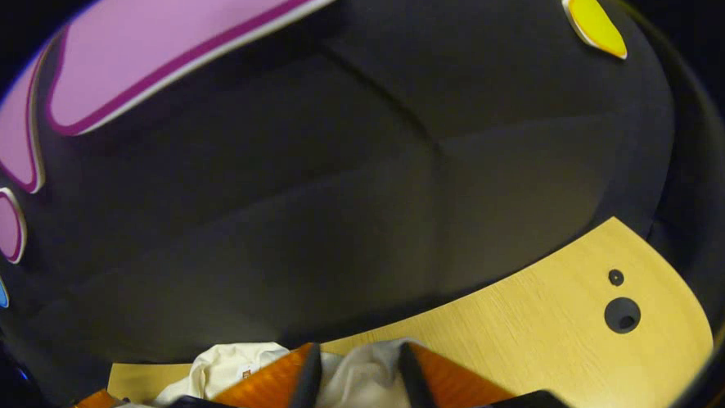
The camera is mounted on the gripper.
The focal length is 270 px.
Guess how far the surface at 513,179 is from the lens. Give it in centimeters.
18.2 centimeters
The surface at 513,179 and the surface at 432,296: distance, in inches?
6.6 inches
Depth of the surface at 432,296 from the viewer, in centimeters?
26.6 centimeters
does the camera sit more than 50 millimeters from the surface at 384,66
yes
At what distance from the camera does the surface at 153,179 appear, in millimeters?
107 millimeters
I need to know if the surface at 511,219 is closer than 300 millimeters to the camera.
yes
